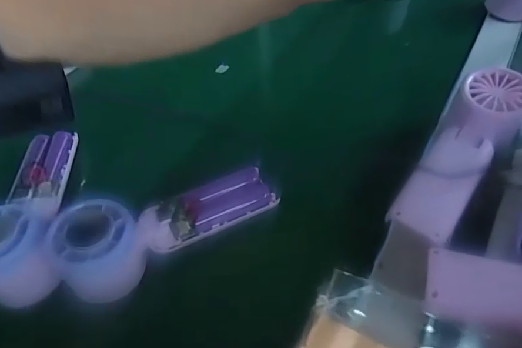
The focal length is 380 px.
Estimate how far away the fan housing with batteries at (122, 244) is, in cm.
28.2
